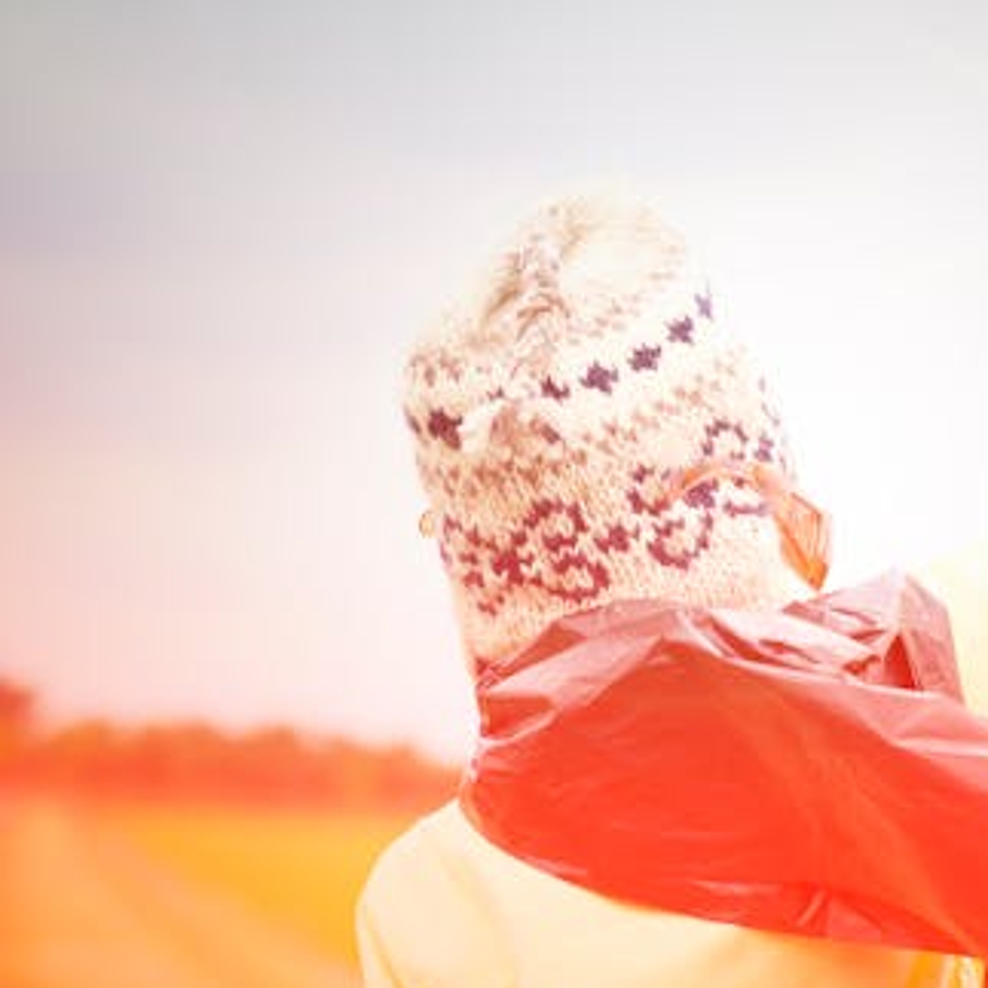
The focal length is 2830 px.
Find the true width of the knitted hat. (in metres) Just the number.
0.22
